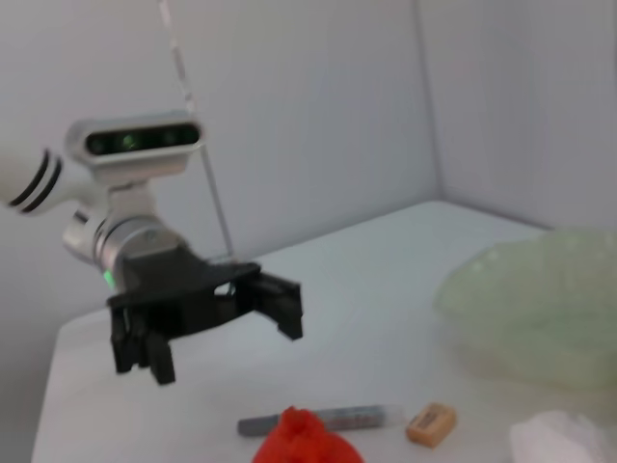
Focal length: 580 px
What's the distance to the small tan eraser located at (430, 422) from the camera position, in inches? The camera sees the small tan eraser located at (430, 422) at a depth of 15.9in.
Estimate the camera's range to the grey glue stick located at (333, 418). (in inches) From the lens, the grey glue stick located at (333, 418) is about 17.2in away.
Depth check: which is nearer the camera, pixel (425, 243) or pixel (556, 153)? Of pixel (556, 153) and pixel (425, 243), the one nearer the lens is pixel (556, 153).
Looking at this photo, what's the depth of pixel (397, 145), in inches? Measured from the camera, pixel (397, 145) is 37.2in away.
Which one is less deep in the scene, pixel (409, 32) or pixel (273, 342)? Pixel (409, 32) and pixel (273, 342) differ in depth, and the closer of them is pixel (273, 342).
Depth check: which is nearer the camera, pixel (367, 369) or pixel (399, 261)? Of pixel (367, 369) and pixel (399, 261), the lower depth value goes to pixel (367, 369).
